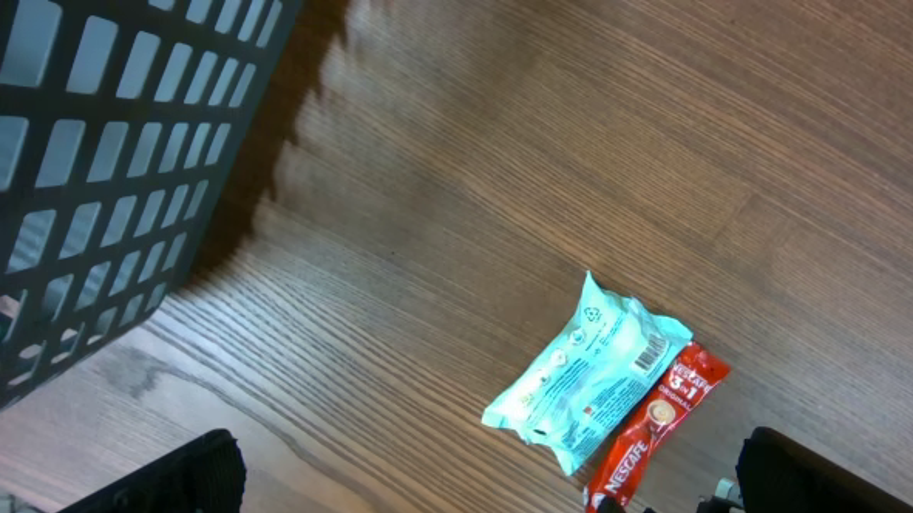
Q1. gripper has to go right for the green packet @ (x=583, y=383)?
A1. yes

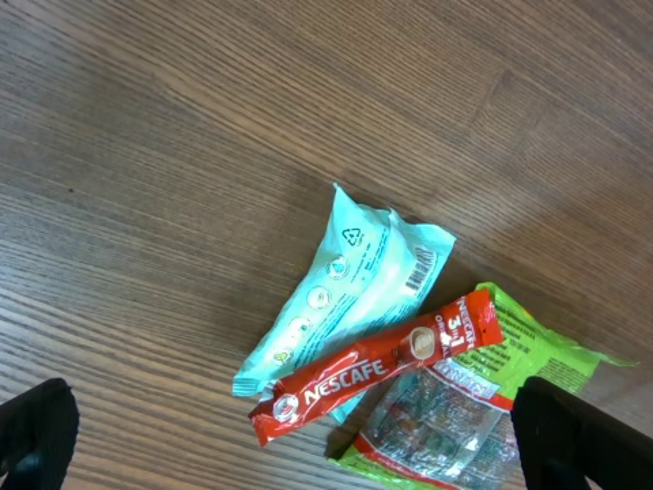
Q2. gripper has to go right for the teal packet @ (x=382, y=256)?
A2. yes

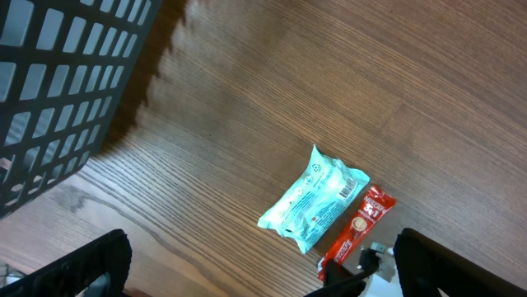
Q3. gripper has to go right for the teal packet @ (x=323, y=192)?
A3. yes

